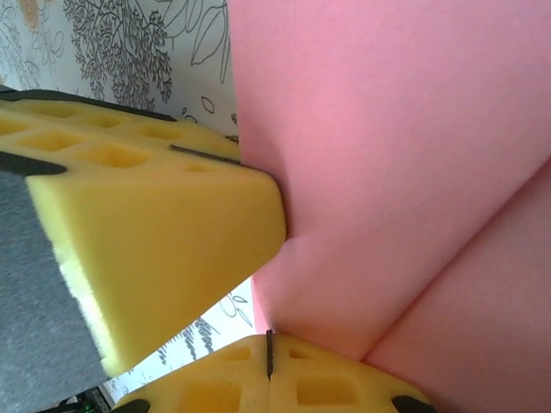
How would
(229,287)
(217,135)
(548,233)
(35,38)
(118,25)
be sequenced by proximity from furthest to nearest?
(35,38), (118,25), (217,135), (229,287), (548,233)

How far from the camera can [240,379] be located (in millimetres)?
69

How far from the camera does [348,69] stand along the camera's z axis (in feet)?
0.18

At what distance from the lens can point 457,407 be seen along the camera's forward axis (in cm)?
6.3

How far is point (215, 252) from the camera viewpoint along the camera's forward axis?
0.07 metres

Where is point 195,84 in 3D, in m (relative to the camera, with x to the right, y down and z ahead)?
(-0.020, -0.030, 0.094)

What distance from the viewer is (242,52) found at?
6.9 cm

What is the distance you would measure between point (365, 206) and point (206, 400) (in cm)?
4.5

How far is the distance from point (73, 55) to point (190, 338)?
4.90 inches

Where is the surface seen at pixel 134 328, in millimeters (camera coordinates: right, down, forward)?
(-22, 19, 60)

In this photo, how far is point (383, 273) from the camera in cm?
6.4

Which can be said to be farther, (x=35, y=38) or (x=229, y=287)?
(x=35, y=38)

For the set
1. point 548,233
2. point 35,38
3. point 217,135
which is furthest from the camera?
point 35,38

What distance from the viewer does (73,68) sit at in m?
0.16

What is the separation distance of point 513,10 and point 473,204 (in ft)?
0.07

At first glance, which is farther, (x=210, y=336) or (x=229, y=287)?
(x=210, y=336)

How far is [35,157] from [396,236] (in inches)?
2.20

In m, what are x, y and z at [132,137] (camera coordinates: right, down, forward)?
(-0.028, -0.014, 0.076)

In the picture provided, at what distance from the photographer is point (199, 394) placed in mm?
69

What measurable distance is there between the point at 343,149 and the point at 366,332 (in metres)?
0.03

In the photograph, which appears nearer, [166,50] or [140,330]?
[140,330]

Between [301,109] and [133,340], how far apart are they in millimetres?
45

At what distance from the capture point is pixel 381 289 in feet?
0.21
